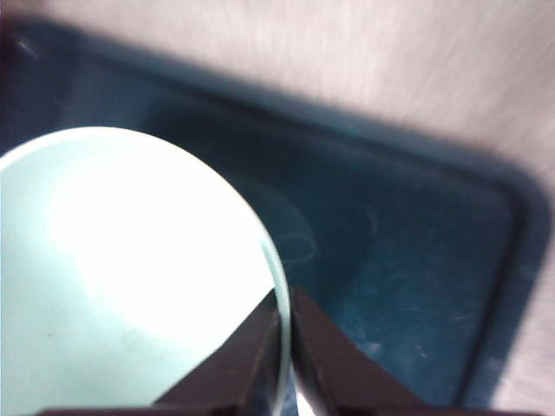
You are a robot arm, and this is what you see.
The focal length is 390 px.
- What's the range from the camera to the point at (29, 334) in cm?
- 15.4 centimetres.
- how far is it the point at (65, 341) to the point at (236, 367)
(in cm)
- 11.8 centimetres.
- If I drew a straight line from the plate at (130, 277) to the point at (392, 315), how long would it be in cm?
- 11.3 centimetres.
